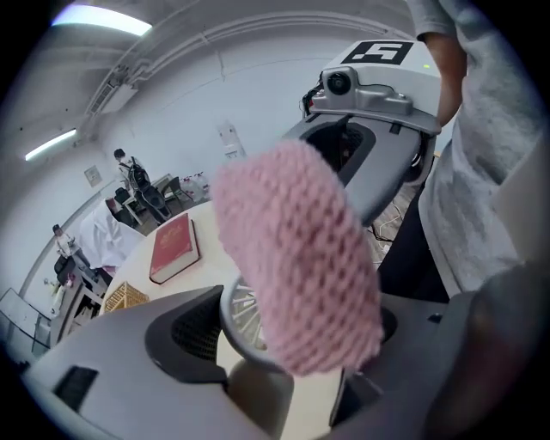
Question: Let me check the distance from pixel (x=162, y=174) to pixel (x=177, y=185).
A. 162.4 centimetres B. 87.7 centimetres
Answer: B

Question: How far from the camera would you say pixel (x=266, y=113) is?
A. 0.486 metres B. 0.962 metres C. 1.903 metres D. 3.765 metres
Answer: C

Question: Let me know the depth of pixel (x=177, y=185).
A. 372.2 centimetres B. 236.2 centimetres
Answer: B

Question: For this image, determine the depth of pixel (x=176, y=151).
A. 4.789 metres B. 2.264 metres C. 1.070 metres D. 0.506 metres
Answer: B

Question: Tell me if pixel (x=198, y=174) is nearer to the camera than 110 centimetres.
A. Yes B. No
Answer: B

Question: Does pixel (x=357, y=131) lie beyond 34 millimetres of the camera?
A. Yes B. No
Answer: A

